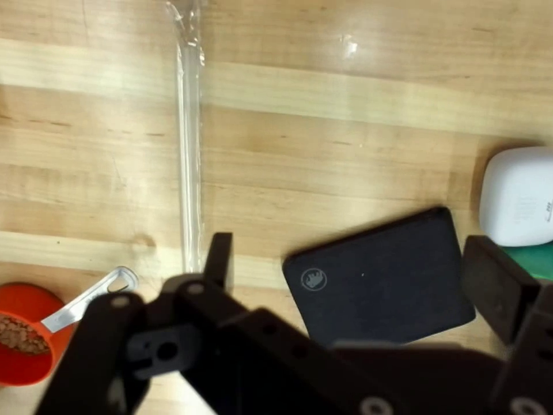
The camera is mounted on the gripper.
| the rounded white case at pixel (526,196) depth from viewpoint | 0.251 m |
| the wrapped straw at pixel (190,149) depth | 0.274 m |
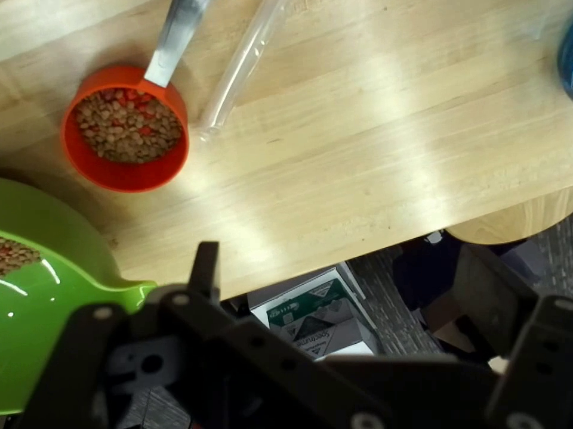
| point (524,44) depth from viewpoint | 0.303 m |
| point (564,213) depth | 0.919 m |
